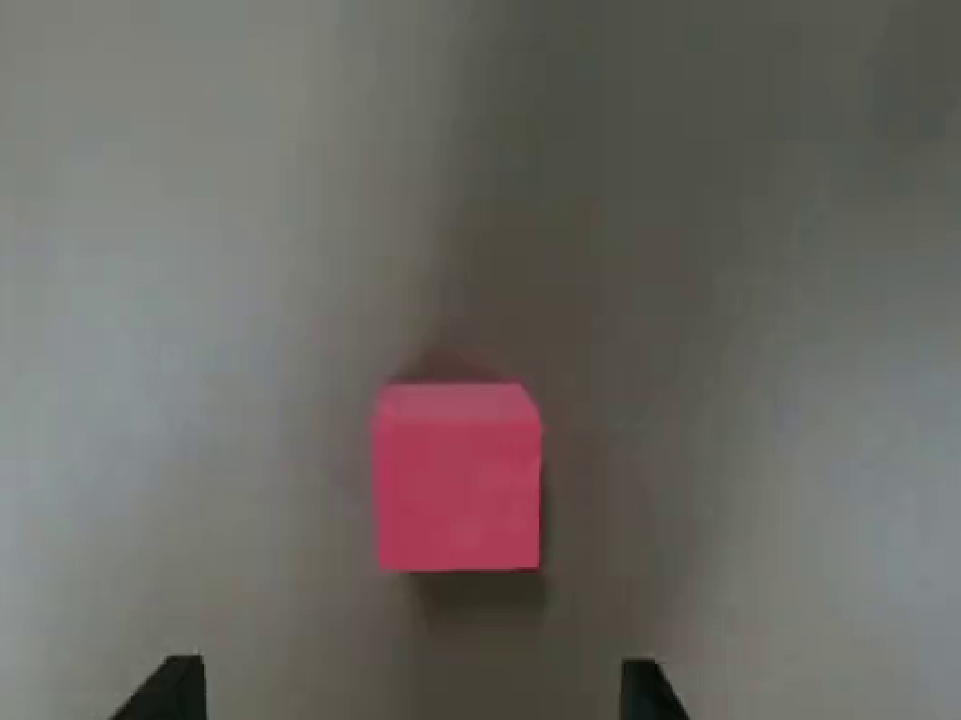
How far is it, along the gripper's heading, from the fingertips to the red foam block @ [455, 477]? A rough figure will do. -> Estimated 4 in.
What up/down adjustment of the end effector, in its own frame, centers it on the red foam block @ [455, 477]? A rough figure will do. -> You'd move 1 in up.
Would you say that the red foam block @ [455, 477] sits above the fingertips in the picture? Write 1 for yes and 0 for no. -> 1.
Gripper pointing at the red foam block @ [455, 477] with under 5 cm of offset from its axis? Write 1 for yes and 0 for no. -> 1
